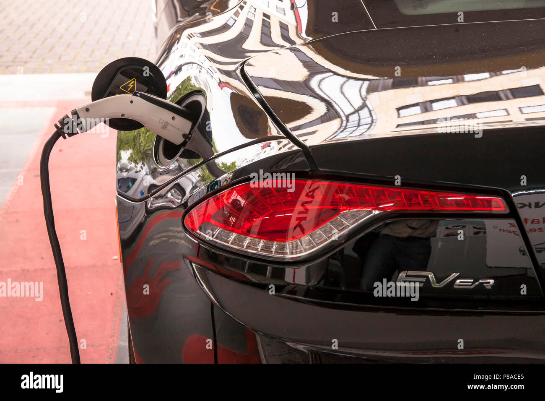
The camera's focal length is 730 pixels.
1. For a two-finger grasp, how wide is the black rubber cable @ (58, 247), in metres?
0.02 m
2. How much distance separates the camera from the black rubber cable @ (58, 247), in metres?
1.57 m
3. Figure out the length of the red taillight @ (311, 212). Use metres.
0.51 m
